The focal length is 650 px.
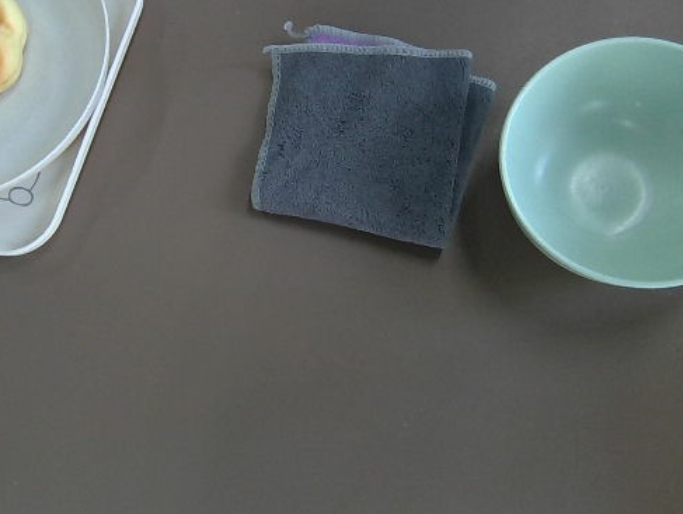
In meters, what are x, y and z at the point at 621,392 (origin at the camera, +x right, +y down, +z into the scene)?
(0.153, 0.074, 0.368)

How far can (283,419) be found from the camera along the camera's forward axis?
37.9cm

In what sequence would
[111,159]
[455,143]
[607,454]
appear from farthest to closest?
[111,159] > [455,143] > [607,454]

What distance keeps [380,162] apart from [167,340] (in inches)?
6.70

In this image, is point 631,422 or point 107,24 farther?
point 107,24

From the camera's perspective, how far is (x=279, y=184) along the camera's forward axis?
1.296 feet

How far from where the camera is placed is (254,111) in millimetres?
420

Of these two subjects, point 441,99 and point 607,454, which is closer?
point 607,454

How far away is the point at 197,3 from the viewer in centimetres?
43.9

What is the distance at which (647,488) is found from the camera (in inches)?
14.06

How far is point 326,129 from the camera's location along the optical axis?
15.92 inches

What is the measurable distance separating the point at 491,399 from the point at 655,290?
0.365 feet

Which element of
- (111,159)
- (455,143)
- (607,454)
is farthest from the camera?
(111,159)

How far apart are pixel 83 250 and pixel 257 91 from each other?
0.153 m

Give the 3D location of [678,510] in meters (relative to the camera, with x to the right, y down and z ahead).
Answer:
(0.176, 0.132, 0.354)

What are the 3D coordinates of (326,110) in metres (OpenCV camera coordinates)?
(-0.010, -0.093, 0.407)

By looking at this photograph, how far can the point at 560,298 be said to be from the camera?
38.0 cm

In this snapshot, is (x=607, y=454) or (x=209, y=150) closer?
(x=607, y=454)

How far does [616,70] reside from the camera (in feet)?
1.194

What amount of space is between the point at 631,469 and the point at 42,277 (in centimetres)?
36.4

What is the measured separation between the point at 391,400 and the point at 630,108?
214 mm

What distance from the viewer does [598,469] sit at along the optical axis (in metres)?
0.361

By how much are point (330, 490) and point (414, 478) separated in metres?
0.048
